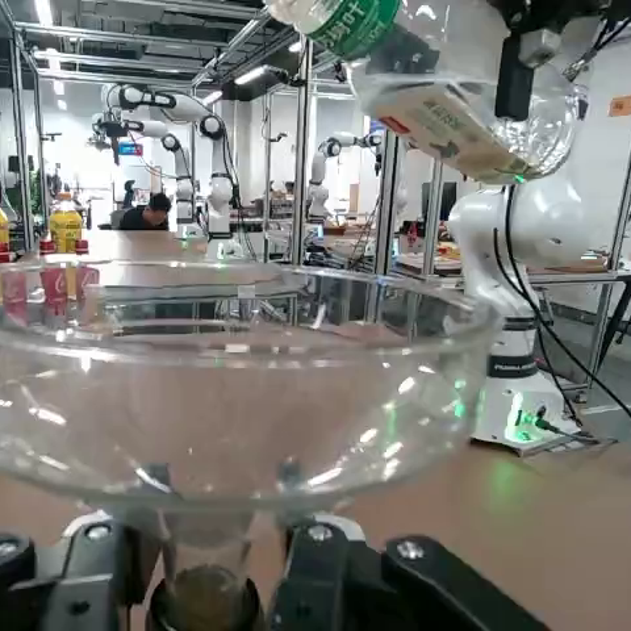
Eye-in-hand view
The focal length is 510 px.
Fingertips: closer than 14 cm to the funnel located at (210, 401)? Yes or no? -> Yes
